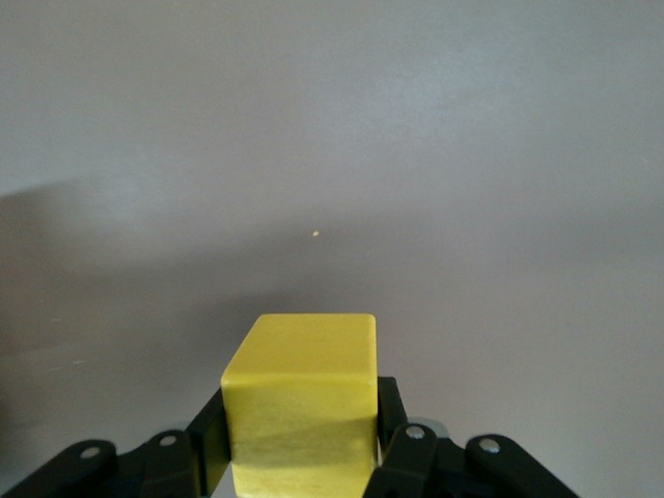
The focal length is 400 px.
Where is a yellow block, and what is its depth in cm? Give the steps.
Location: (298, 383)
Edges: (225, 406), (377, 406)
Span in pixels = 377 − 225 = 152 px
Real span ≈ 5.0 cm
Distance from the camera = focal length × real span / span in pixels = 400 × 5.0 / 152 = 13.2 cm
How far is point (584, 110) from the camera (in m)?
0.36
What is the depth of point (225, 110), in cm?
38.1
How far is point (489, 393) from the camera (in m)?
0.43
